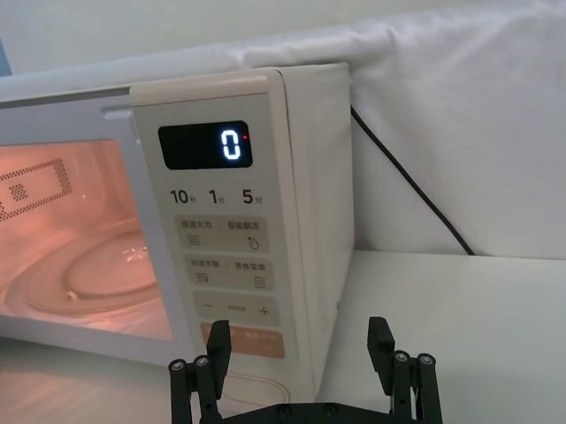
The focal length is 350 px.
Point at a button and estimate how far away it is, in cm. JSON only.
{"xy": [248, 309], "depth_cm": 21.9}
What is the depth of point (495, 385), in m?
0.279
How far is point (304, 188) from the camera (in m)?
0.212
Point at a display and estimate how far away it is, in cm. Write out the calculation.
Location: (215, 145)
Endpoints: (204, 124), (207, 168)
Apparent size = sqrt((207 - 204)^2 + (168 - 124)^2) = 44 px
Physical size: about 2.3 cm
Distance = focal length * physical size / apparent size = 350 * 2.3 / 44 = 18.3 cm
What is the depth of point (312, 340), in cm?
24.2
